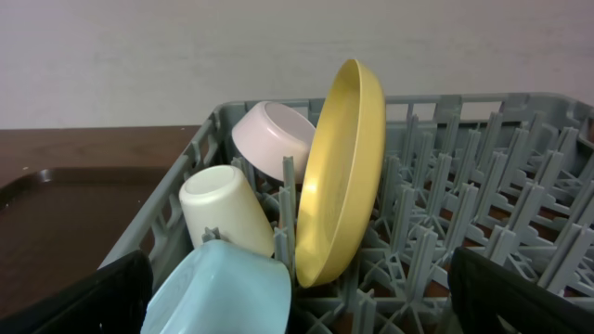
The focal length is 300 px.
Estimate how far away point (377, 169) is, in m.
0.164
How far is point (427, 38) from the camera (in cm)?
52.7
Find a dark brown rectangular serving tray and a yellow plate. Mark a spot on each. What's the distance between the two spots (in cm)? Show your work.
Dark brown rectangular serving tray: at (69, 207), depth ~ 40.3 cm
Yellow plate: at (354, 186), depth ~ 16.2 cm
Offset across the image ~ 34.0 cm
Depth offset = 40.3 - 16.2 = 24.1 cm
Total distance = sqrt(offset across the image**2 + depth offset**2) = sqrt(34.0**2 + 24.1**2) = 41.7 cm
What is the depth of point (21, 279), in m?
0.305
